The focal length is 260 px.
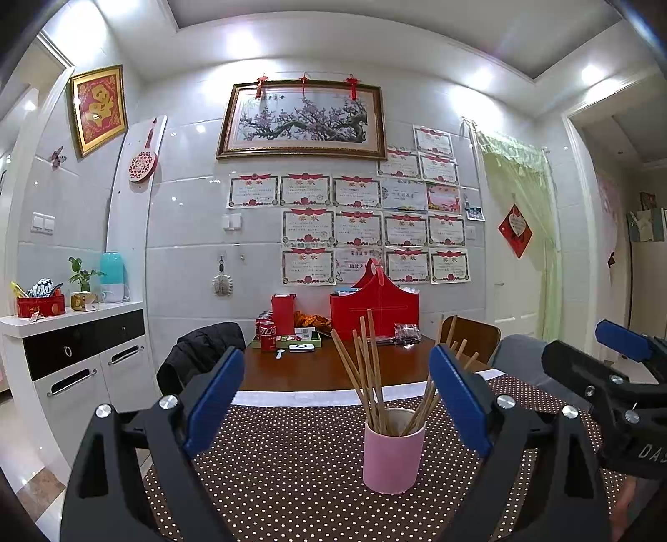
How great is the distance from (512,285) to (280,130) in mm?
1924

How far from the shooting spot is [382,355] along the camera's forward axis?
92.1 cm

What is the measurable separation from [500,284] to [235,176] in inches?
74.01

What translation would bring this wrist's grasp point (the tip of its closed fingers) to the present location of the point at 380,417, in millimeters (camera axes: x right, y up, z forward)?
(60, -149, 172)

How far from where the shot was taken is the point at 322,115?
1.313 m

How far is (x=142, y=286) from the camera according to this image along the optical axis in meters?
1.185

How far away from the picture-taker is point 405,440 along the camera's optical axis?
0.257 meters

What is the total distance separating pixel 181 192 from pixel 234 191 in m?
0.344

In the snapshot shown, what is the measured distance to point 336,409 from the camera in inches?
20.66

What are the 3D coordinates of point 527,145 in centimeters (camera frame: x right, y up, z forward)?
(169.7, 118.3, 155.8)

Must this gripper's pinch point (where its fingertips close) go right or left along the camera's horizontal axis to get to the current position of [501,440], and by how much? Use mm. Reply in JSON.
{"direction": "right", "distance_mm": 49}

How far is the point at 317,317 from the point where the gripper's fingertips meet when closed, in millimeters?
1117

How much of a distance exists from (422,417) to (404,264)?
3.832 feet

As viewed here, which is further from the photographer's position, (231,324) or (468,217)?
(468,217)

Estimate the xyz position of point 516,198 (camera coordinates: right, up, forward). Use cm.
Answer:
(145.4, 64.7, 161.6)

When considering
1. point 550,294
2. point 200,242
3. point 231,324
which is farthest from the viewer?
point 550,294

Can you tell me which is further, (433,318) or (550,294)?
(550,294)

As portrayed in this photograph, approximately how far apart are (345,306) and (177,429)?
1108mm

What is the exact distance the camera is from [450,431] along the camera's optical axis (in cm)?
39.1

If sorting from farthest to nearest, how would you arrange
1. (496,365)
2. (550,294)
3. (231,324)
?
(550,294)
(231,324)
(496,365)

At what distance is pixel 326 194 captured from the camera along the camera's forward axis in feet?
4.379

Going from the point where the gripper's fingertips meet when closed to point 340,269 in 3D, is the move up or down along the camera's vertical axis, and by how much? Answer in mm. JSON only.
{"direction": "up", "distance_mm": 88}

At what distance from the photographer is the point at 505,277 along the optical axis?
1.609m

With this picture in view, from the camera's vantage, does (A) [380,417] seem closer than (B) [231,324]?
Yes

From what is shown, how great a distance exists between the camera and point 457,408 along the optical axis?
0.269 ft

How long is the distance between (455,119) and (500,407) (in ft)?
6.554

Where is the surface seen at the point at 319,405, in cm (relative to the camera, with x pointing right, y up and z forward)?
(-3.6, -29.0, 54.0)
